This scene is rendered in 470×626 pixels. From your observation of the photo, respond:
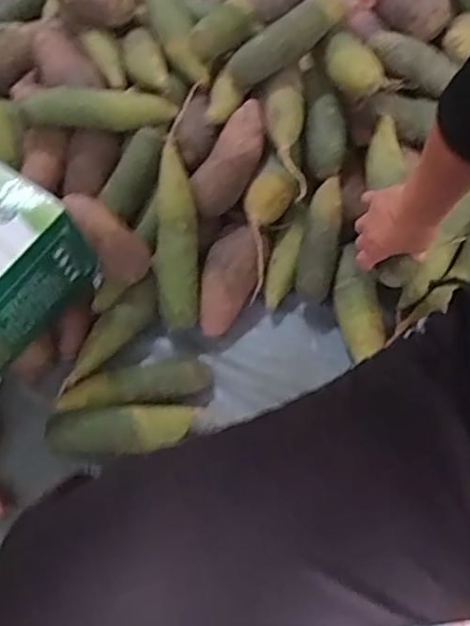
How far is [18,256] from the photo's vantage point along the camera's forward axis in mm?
611

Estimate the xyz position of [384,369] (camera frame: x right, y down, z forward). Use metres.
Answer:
(0.103, 0.039, 0.393)

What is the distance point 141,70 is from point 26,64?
292mm

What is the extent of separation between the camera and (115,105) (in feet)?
2.662

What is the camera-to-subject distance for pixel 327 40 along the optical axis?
818mm

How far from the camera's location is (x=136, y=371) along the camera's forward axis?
0.731m

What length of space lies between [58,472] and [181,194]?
0.393 meters

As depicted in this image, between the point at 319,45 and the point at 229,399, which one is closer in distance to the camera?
the point at 229,399

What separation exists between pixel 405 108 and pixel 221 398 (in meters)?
0.463

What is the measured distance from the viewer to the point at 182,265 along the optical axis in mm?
758

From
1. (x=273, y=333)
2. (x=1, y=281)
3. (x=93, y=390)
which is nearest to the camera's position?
(x=1, y=281)

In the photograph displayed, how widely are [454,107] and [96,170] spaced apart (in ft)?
1.843

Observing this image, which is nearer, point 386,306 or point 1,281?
point 1,281

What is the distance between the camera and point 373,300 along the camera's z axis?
29.38 inches

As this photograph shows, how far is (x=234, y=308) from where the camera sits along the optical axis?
784mm

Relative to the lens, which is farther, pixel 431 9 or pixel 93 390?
pixel 431 9

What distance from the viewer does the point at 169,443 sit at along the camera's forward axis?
2.320 feet

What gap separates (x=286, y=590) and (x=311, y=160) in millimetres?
665

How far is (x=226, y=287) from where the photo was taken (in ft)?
2.531

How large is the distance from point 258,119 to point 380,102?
6.63 inches

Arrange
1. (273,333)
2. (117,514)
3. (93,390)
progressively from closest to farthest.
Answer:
(117,514)
(93,390)
(273,333)

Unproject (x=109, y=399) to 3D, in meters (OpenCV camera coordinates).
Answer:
(-0.153, 0.107, 0.709)

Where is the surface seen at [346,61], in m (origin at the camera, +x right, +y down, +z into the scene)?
(0.149, -0.333, 0.779)
